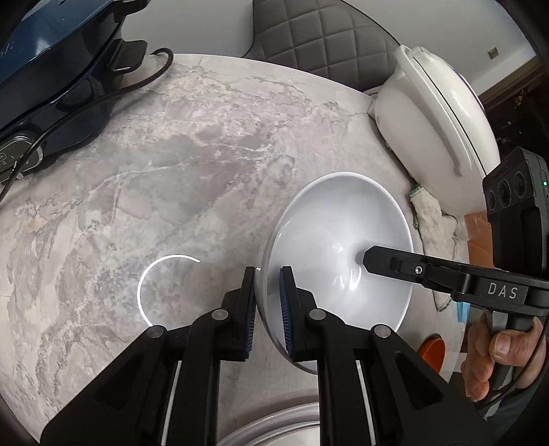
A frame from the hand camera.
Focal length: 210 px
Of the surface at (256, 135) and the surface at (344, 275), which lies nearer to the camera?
The surface at (344, 275)
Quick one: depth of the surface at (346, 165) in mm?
293 mm
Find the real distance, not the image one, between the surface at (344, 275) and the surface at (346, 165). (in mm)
209 mm
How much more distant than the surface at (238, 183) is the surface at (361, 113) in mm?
122 mm
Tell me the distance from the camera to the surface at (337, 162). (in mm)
287 mm
